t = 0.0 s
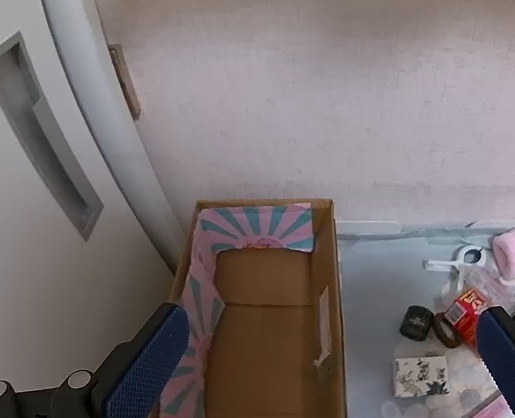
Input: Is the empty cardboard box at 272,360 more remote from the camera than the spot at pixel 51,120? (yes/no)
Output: Yes.
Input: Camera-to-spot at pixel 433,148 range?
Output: 317mm.
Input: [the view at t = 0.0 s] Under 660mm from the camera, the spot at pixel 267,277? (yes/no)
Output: Yes.
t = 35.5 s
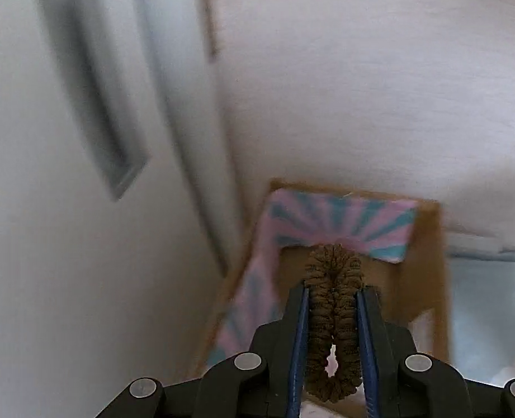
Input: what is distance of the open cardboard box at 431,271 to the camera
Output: 256mm.
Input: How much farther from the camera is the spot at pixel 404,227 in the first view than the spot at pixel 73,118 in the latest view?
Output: 201mm.
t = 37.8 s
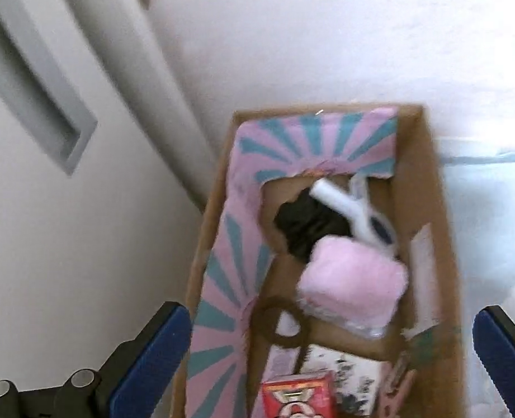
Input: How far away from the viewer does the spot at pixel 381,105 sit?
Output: 277mm.
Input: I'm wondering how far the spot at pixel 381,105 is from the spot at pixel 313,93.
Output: 68mm.
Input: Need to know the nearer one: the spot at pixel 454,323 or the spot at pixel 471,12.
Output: The spot at pixel 454,323.
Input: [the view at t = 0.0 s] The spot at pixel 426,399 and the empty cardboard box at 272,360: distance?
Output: 186mm.
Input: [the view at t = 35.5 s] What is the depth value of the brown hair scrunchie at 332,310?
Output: 109mm.
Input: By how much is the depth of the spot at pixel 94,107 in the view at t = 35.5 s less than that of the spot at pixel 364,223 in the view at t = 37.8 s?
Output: 51mm.
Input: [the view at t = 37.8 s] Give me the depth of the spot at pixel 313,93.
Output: 313mm.
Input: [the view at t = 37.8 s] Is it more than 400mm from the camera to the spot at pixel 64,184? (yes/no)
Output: No.
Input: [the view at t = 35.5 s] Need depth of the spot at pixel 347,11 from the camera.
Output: 238mm.
